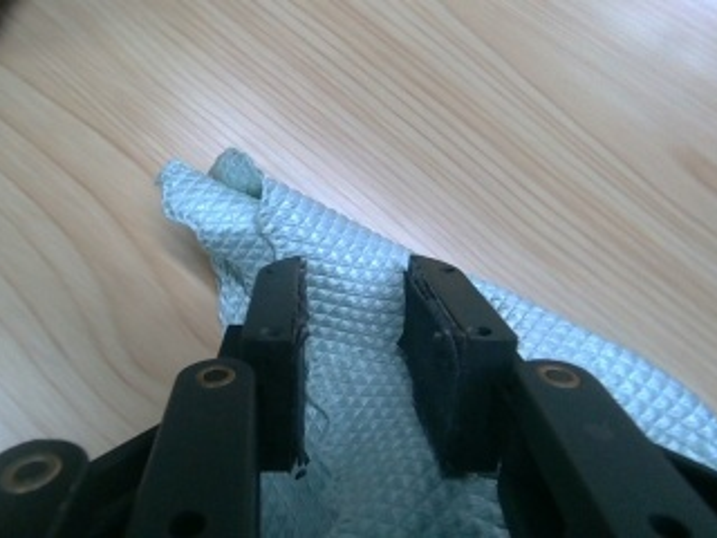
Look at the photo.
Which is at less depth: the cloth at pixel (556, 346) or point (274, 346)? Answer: point (274, 346)
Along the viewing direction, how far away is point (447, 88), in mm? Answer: 136 millimeters
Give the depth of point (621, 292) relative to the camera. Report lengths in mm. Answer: 128 millimeters
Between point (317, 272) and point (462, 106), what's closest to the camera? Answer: point (317, 272)
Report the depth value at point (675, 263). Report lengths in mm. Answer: 131 millimeters
